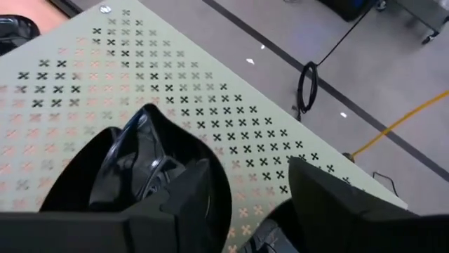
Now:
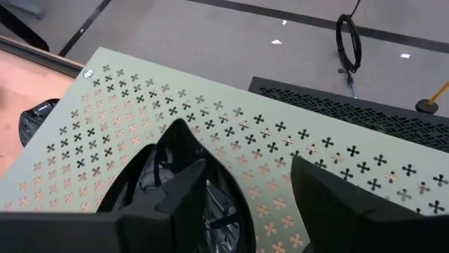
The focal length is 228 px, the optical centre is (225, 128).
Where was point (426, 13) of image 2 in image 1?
[366, 88]
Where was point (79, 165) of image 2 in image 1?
[74, 90]
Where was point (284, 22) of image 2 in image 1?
[262, 46]
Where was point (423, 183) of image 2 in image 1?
hidden
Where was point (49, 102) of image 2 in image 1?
[17, 18]
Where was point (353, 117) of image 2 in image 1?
hidden
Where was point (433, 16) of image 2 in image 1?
[369, 93]
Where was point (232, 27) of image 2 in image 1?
[216, 31]
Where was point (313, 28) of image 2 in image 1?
[284, 63]
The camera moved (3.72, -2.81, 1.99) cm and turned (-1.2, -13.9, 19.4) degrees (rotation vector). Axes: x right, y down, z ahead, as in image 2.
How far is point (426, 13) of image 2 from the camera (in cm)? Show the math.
Same point in image 1: (366, 88)
Lens distortion: small
Corrected for the turn = (366, 88) rotated by (1.2, 13.9, -19.4) degrees = (429, 10)
Parallax in x = 429 - 426 = 3 px, too small to triangulate
Depth by eye ~ 135.6 cm
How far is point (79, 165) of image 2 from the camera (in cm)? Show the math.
Same point in image 1: (74, 90)
Lens distortion: small
Corrected for the turn = (74, 90) rotated by (1.2, 13.9, -19.4) degrees = (139, 128)
Parallax in x = 139 - 79 = 60 px
Pixels from centre = 139 - 225 = -86 px
Depth = (focal length * move right - pixels from centre * move ahead) / parallax = (228 * 3.72 - (-86) * 1.99) / 60 = (848.16 - (-171.14)) / 60 = 1019.3 / 60 = 17.0 cm
